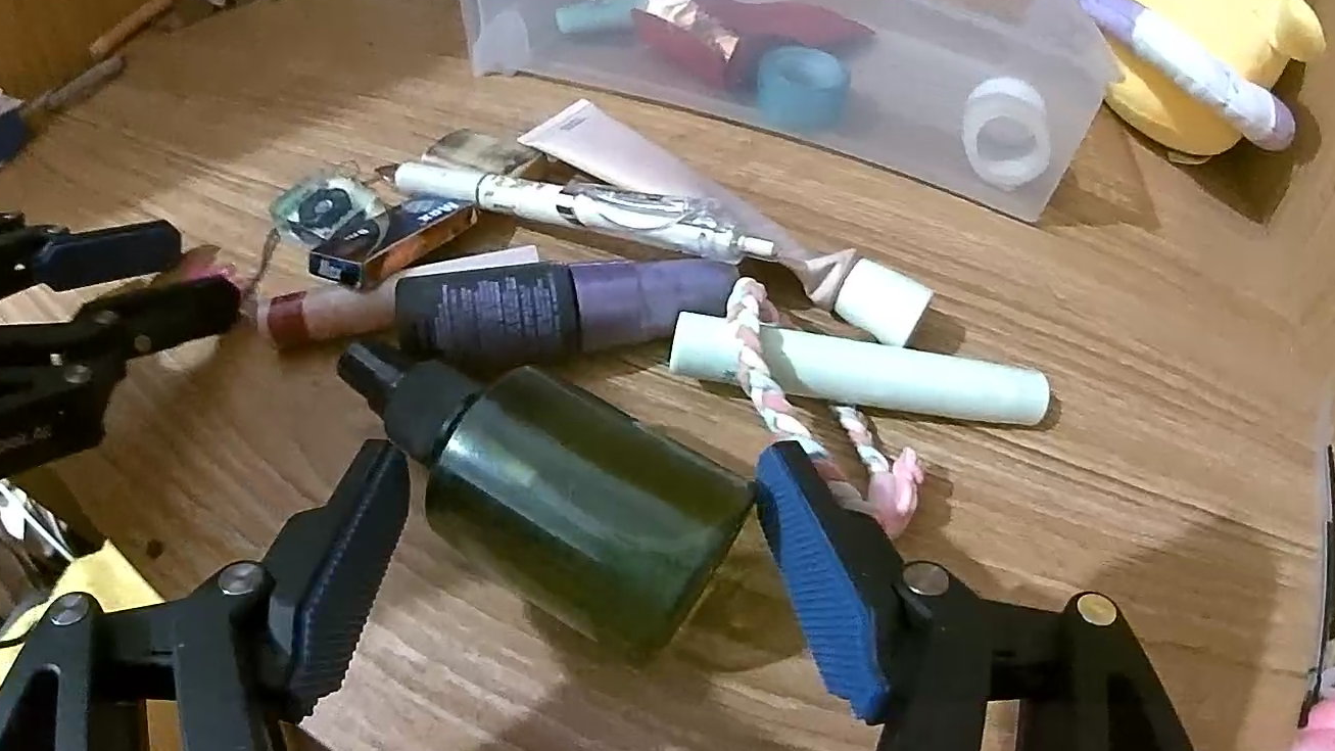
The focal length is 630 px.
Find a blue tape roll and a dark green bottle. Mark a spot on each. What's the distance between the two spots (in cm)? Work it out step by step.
Blue tape roll: at (802, 85), depth ≈ 21.3 cm
Dark green bottle: at (609, 522), depth ≈ 9.6 cm
Gap across the image ≈ 13.7 cm
Depth gap = 21.3 − 9.6 = 11.7 cm
Straight-line distance = √(gap across the image² + depth gap²) = √(13.7² + 11.7²) = 18.0 cm
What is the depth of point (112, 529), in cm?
13.3
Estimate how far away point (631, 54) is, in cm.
23.9
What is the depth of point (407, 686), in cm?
11.3
